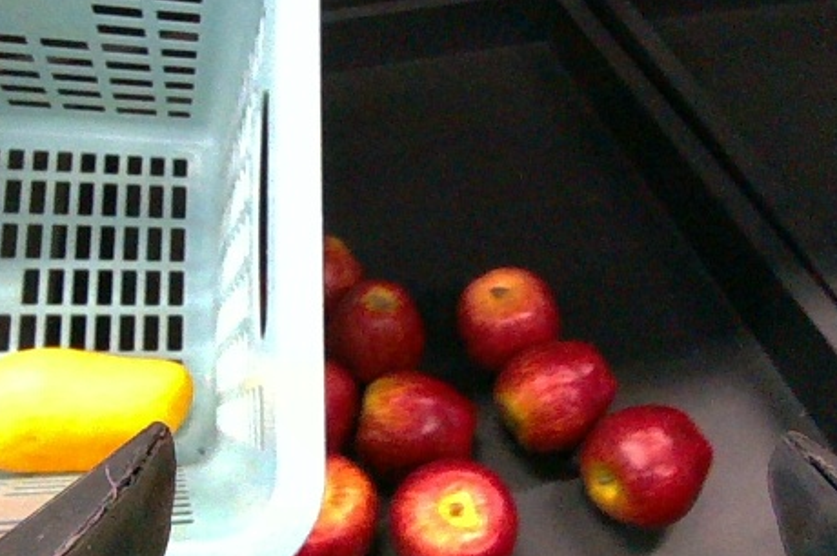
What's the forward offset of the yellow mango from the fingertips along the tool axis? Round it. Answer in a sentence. Moving straight along its axis, the tool tip reaches the level of the yellow mango after 0.20 m.
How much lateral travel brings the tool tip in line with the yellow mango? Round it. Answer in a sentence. Measured left/right from the fingertips, the yellow mango sits 0.18 m to the left.
